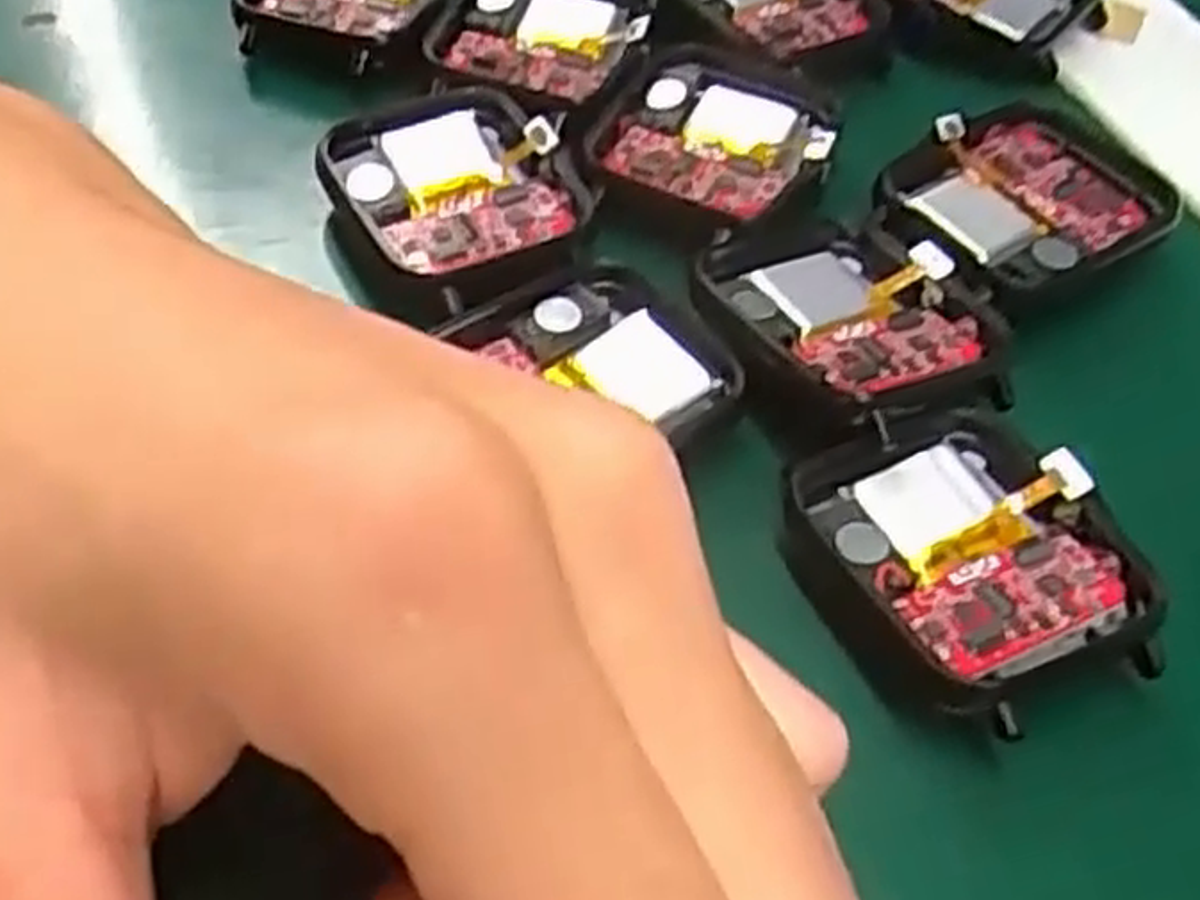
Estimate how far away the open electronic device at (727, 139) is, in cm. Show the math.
Edges: (583, 139), (837, 139)
Actual size ≈ 4.4 cm
Size in pixels = 837 - 583 = 254 px
Focal length ≈ 1300 px
Depth = focal length · actual size / size in pixels = 1300 · 4.4 / 254 = 22.5 cm
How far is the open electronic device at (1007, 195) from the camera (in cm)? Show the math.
Edges: (933, 120), (1139, 255)
Actual size ≈ 4.1 cm
Size in pixels = √((1139 - 933)² + (255 - 120)²) = 246 px
Depth = focal length · actual size / size in pixels = 1300 · 4.1 / 246 = 21.7 cm
